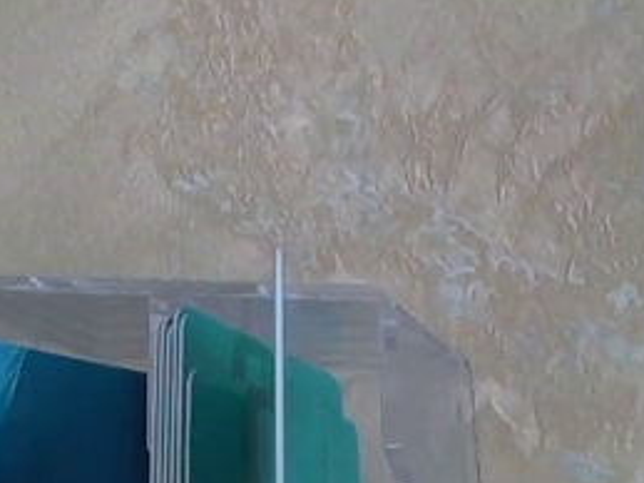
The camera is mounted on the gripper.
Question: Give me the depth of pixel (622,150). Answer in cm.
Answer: Approx. 20.3 cm.

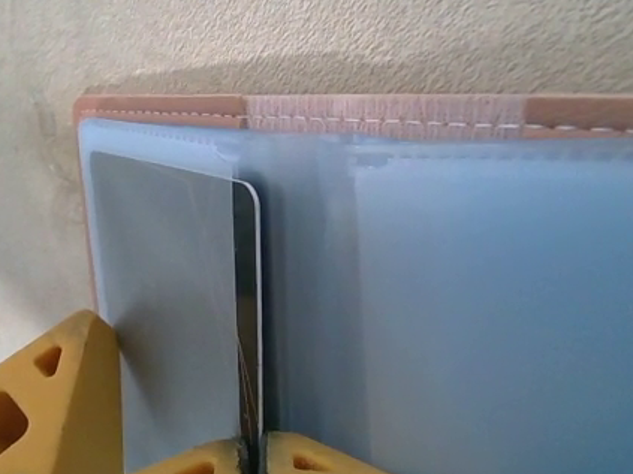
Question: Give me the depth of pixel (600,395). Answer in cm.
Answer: Approx. 6.7 cm.

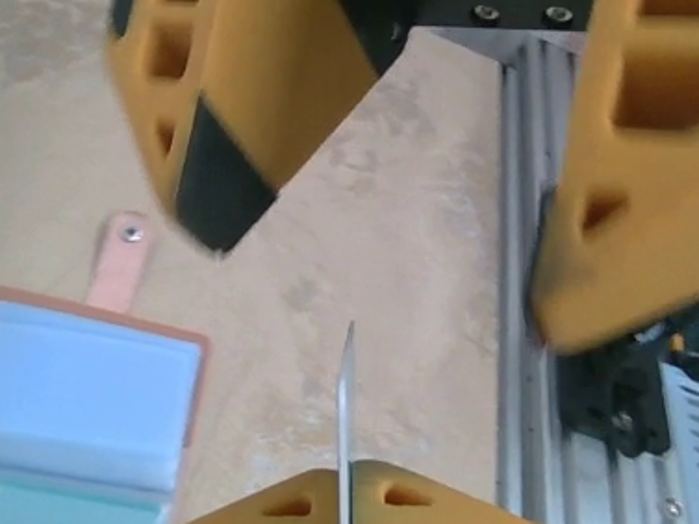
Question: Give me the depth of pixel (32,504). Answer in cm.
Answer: Approx. 28.2 cm.

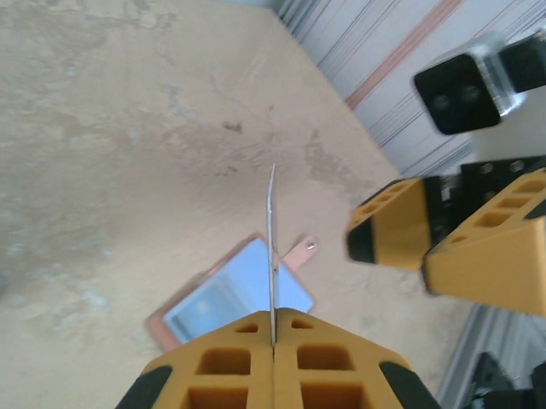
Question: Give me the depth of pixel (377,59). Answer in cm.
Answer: Approx. 68.4 cm.

